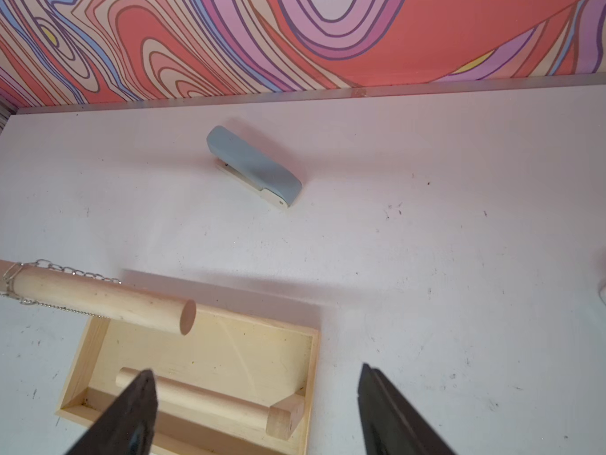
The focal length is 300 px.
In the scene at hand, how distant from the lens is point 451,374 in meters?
0.354

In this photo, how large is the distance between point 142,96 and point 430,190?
55.2cm

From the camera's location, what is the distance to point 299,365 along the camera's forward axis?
36.5 centimetres

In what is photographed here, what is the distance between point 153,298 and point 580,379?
41.3 cm

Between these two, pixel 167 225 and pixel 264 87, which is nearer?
pixel 167 225

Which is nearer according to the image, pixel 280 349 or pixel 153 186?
pixel 280 349

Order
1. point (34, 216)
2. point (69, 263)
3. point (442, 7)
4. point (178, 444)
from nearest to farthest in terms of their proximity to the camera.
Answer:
1. point (178, 444)
2. point (442, 7)
3. point (69, 263)
4. point (34, 216)

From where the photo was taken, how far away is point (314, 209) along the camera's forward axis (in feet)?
1.425

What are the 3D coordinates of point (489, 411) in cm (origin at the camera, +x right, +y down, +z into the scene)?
(18.5, 17.3, 34.0)

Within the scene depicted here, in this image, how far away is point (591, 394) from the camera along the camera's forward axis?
33.9 centimetres

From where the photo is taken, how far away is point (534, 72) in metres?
0.490

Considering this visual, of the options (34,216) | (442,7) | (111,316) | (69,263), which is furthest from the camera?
(34,216)

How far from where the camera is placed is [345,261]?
1.330 feet

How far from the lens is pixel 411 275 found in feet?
1.286

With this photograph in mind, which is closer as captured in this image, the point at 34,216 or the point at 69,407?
the point at 69,407

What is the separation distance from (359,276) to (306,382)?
0.445 feet

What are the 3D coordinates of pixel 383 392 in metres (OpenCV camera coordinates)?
(0.021, 0.041, 0.086)

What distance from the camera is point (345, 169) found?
45.1 centimetres

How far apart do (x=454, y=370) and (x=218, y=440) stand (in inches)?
10.77

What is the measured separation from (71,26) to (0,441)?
23.17 inches

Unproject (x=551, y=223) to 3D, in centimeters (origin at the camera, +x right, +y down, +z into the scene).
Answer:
(28.9, -0.6, 39.9)

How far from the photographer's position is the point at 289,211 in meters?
0.436

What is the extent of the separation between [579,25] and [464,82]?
0.128 m
